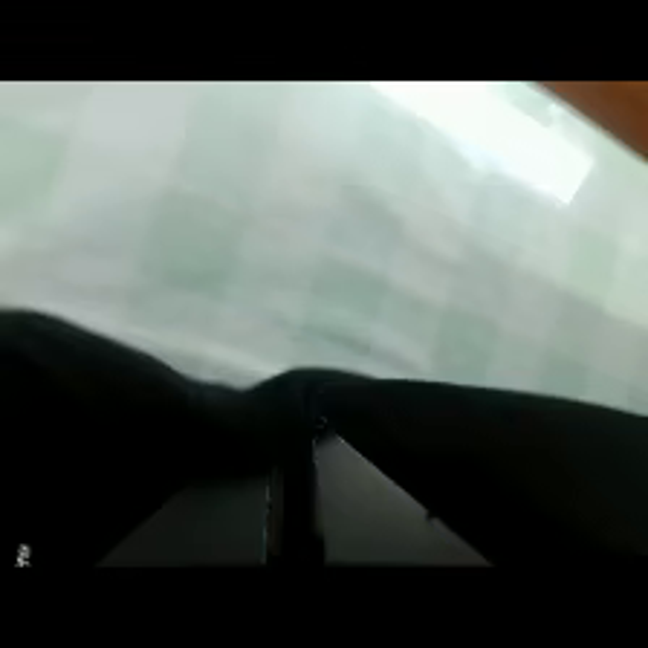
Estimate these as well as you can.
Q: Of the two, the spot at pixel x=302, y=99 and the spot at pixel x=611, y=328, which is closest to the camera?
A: the spot at pixel x=302, y=99
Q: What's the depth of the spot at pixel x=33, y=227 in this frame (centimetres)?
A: 25.8 centimetres
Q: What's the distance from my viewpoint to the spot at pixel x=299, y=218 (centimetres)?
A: 31.2 centimetres
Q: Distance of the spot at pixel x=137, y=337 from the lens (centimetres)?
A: 27.8 centimetres
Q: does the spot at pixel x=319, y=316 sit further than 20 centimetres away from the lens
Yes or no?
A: yes
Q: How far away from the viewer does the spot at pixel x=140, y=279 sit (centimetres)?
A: 27.8 centimetres
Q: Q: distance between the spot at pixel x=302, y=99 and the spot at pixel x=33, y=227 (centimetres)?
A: 13.2 centimetres
